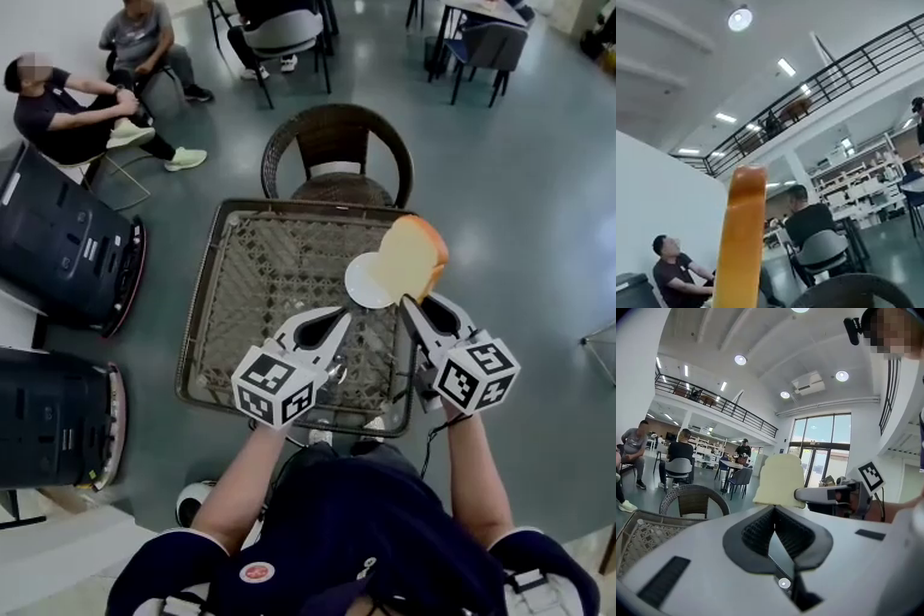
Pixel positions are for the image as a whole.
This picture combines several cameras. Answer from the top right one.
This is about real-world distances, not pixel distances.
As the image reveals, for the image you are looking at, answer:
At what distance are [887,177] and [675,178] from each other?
13.945 feet

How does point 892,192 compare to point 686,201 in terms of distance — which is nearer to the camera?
point 686,201

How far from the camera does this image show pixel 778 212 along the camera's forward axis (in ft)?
24.992

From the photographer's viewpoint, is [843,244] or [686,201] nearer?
[843,244]

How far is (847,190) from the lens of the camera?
445.3 cm

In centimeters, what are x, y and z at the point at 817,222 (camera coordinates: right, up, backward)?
(41.0, -55.0, -163.3)

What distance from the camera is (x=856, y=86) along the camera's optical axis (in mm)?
4466

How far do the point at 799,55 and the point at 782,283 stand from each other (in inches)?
243.22

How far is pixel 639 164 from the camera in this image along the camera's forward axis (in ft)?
7.728

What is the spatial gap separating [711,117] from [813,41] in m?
3.840

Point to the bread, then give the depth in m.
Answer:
(730, 283), 0.086 m

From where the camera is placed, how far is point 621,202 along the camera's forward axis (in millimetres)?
1821

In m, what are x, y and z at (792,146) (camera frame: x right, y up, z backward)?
(0.513, 0.176, -4.938)

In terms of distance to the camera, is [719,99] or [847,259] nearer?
[847,259]

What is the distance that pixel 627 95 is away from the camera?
5.089 m

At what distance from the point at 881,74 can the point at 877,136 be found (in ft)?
9.317

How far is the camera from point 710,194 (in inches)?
124.85

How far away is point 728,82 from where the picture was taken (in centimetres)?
619.6
